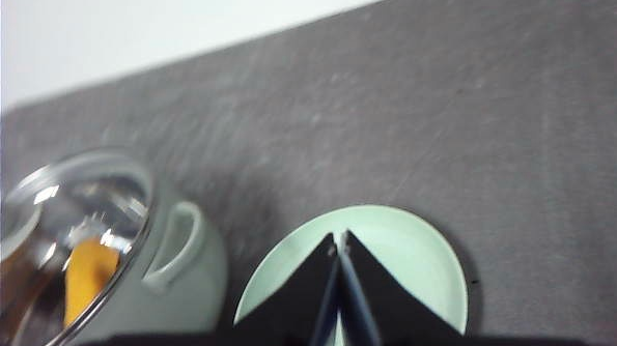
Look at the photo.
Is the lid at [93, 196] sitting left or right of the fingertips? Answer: Left
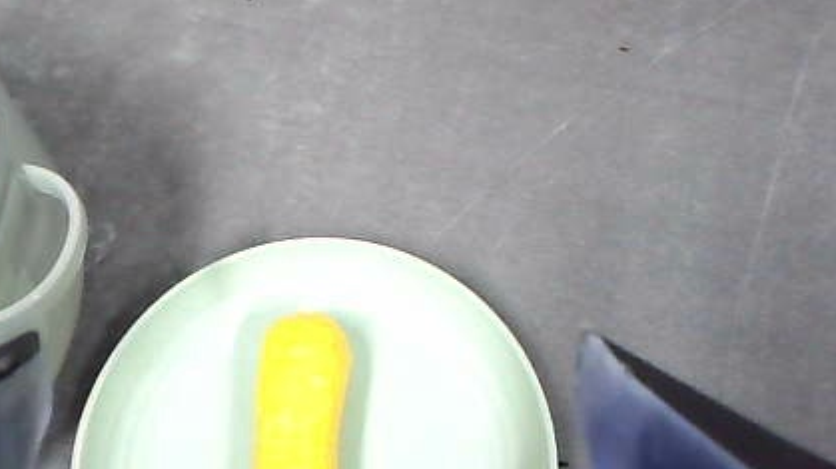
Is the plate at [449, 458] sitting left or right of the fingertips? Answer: Right
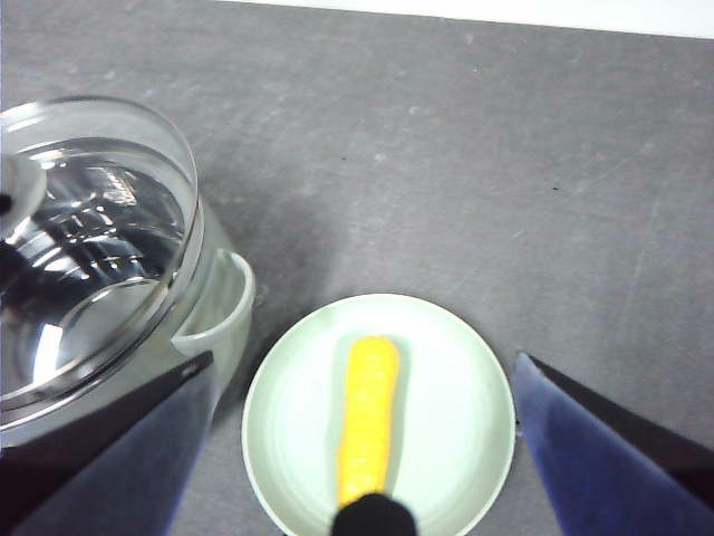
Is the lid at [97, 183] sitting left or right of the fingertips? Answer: Left
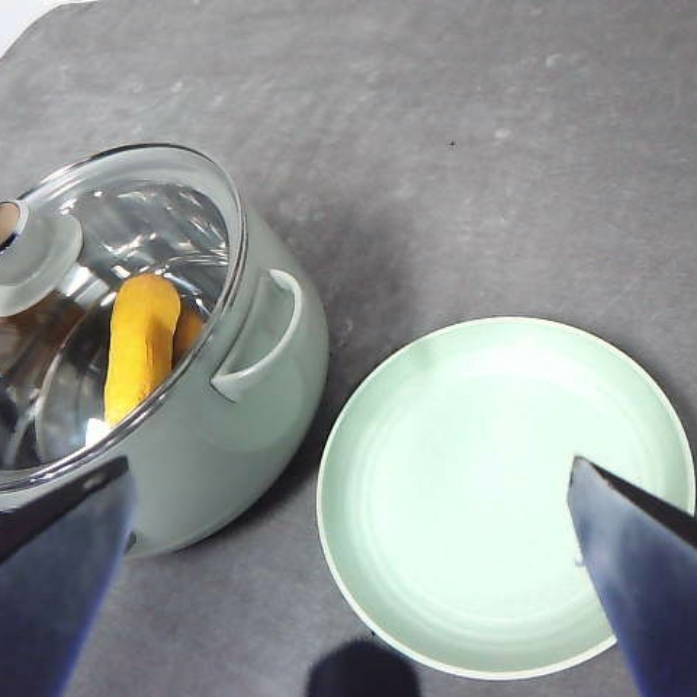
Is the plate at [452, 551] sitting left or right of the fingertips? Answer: Right
